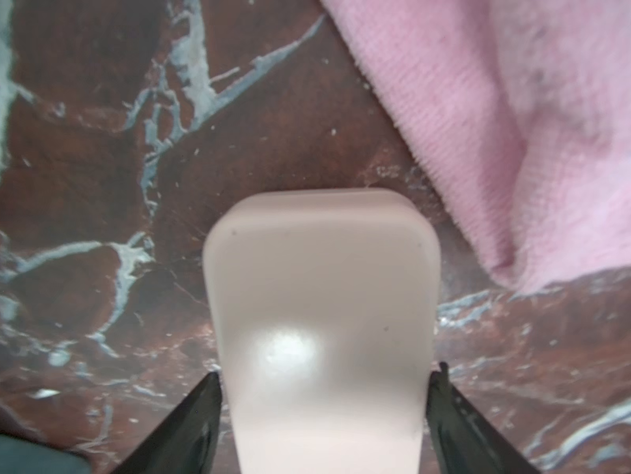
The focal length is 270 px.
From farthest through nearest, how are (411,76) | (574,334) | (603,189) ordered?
(574,334)
(411,76)
(603,189)

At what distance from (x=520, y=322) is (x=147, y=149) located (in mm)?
161

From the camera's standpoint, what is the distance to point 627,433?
12.2 cm

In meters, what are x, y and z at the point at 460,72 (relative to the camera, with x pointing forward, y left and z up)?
(0.076, -0.042, 0.045)

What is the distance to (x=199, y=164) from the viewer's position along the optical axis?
0.328 ft

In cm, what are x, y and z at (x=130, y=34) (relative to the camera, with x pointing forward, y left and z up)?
(8.8, 6.1, 6.2)

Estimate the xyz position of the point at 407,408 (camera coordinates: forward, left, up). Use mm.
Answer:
(89, -31, -53)

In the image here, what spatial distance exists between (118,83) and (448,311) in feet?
0.487

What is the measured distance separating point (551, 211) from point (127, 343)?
0.172 m

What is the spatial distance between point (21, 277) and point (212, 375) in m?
0.108

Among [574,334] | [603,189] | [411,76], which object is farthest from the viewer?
[574,334]

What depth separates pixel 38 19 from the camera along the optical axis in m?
0.089

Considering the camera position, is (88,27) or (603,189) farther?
(88,27)

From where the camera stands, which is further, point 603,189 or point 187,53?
point 187,53

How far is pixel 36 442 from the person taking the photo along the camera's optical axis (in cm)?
16.2

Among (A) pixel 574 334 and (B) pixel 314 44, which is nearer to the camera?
(B) pixel 314 44

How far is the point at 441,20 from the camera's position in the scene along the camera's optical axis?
0.074 m

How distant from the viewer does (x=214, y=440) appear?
0.094 m

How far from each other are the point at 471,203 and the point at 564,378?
95 mm

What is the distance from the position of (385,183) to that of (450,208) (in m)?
0.024

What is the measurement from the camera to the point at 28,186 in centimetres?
10.9

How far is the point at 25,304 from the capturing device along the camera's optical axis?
128 mm

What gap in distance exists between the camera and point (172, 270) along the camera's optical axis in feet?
0.379
